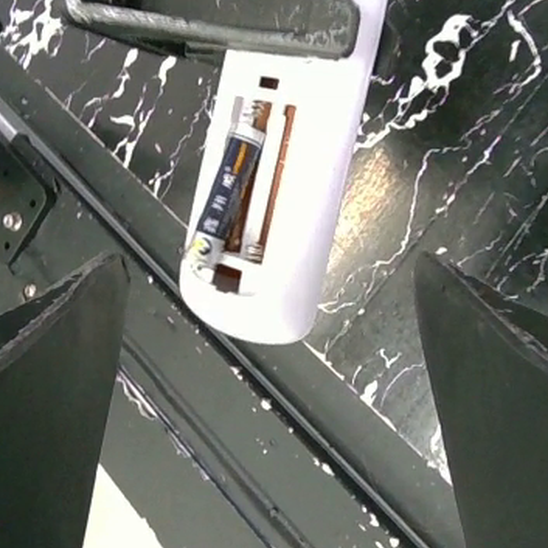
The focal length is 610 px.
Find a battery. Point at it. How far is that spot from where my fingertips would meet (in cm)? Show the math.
Where the fingertips would meet: pixel (272, 270), depth ~ 14.9 cm
Battery: pixel (244, 145), depth ~ 17.2 cm
Forward = object depth - fingertip depth = 17.2 - 14.9 = 2.3 cm
Right of the fingertips ~ -0.8 cm
Down from the fingertips ~ -3.2 cm
Straight-line distance = sqrt(forward**2 + right**2 + down**2) = sqrt(2.3**2 + (-0.8)**2 + (-3.2)**2) = 4.0 cm
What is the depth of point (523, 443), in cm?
8.6
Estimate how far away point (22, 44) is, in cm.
49.1
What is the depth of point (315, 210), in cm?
16.5
